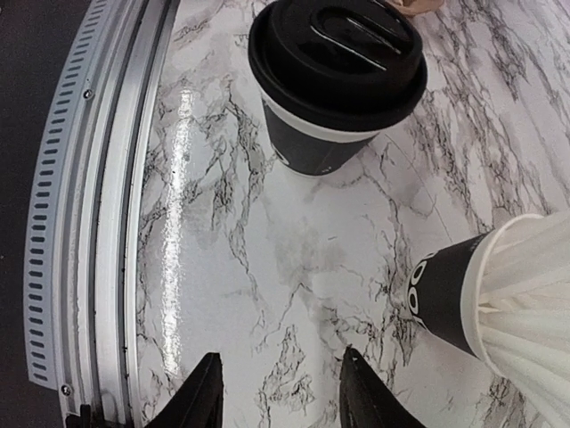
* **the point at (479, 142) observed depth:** 251 mm
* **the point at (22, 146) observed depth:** 237 mm
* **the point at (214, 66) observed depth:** 254 mm
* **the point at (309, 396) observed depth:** 206 mm
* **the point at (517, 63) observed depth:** 279 mm
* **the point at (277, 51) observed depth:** 115 mm
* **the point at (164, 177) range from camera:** 233 mm
